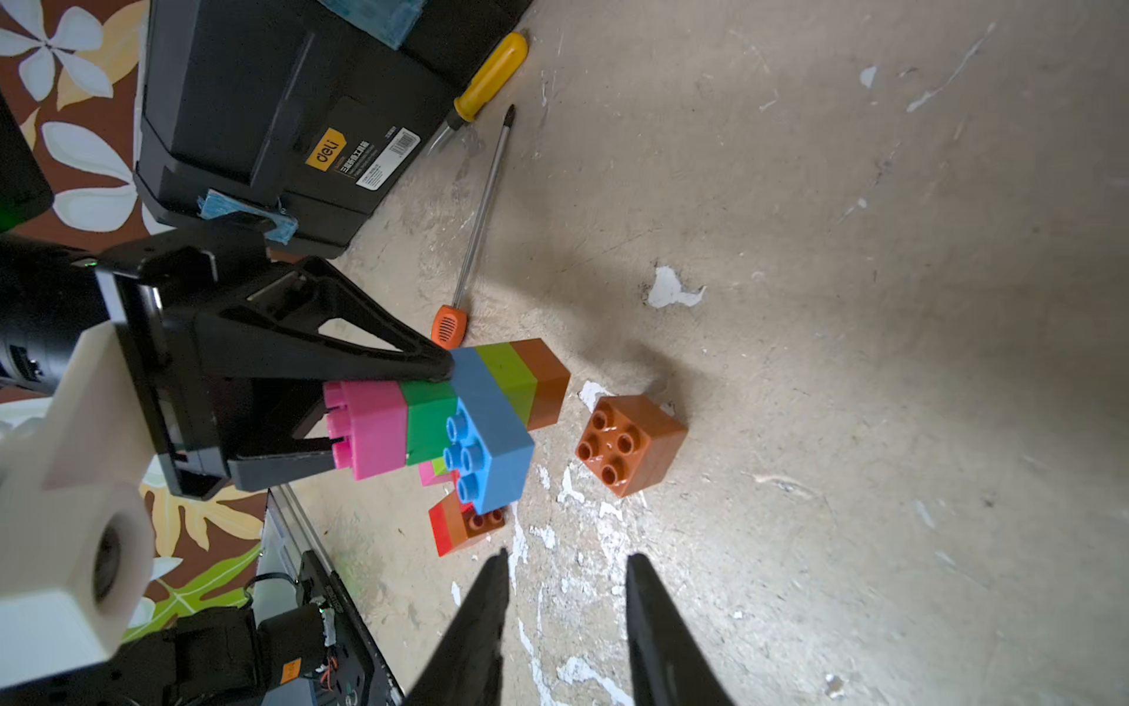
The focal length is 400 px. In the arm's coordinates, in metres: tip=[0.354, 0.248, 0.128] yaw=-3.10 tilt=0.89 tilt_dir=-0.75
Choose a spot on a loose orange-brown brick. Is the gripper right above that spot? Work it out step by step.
Loose orange-brown brick: at (633, 442)
Spot straight below the gripper: (730, 495)
Error right in the picture ~ -0.026 m
Error up in the picture ~ 0.023 m
Picture right, in the arm's axes = (cos(yaw), sin(yaw)) = (cos(-3.10), sin(-3.10)) = (-0.999, -0.042)
Picture up, in the arm's axes = (-sin(yaw), cos(yaw)) = (0.042, -0.999)
Move = error right * picture right + error up * picture up = -0.026 * (-0.999, -0.042) + 0.023 * (0.042, -0.999) = (0.027, -0.022) m
New position = tip + move = (0.354, 0.248) + (0.027, -0.022) = (0.381, 0.226) m
Length of the move = sqrt(0.027**2 + (-0.022)**2) = 0.035 m
Lined up (within 0.02 m)? 0.035 >= 0.02, so no
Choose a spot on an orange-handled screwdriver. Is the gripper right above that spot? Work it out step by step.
Orange-handled screwdriver: at (471, 245)
Spot straight below the gripper: (730, 495)
Error right in the picture ~ -0.187 m
Error up in the picture ~ 0.154 m
Picture right, in the arm's axes = (cos(yaw), sin(yaw)) = (cos(-3.10), sin(-3.10)) = (-0.999, -0.042)
Picture up, in the arm's axes = (-sin(yaw), cos(yaw)) = (0.042, -0.999)
Move = error right * picture right + error up * picture up = -0.187 * (-0.999, -0.042) + 0.154 * (0.042, -0.999) = (0.193, -0.146) m
New position = tip + move = (0.354, 0.248) + (0.193, -0.146) = (0.547, 0.102) m
Length of the move = sqrt(0.193**2 + (-0.146)**2) = 0.242 m
Lined up (within 0.02 m)? 0.242 >= 0.02, so no
